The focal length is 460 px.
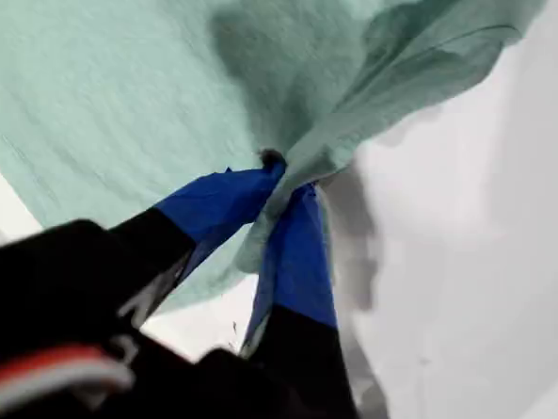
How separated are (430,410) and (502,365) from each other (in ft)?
0.206

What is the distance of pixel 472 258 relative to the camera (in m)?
0.247

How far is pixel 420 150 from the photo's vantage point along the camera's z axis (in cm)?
22.5

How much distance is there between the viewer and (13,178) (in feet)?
1.078

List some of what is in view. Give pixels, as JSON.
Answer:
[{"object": "tshirt", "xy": [122, 89]}]

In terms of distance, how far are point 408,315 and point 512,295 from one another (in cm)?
5.8

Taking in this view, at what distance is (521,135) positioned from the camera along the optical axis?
207 mm

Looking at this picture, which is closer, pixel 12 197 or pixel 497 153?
pixel 497 153

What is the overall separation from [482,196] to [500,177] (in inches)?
0.50

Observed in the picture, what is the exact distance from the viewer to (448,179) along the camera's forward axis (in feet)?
0.753

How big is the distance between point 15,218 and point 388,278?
27.3cm

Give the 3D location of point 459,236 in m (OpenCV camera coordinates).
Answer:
(0.095, 0.014, 0.244)

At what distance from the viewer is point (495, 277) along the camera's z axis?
0.248 meters

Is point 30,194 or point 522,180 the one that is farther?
point 30,194

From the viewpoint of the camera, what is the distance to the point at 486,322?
264mm

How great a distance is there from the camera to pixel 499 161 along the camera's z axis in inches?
8.53

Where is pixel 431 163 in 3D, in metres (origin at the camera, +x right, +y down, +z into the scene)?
(0.075, -0.023, 0.228)
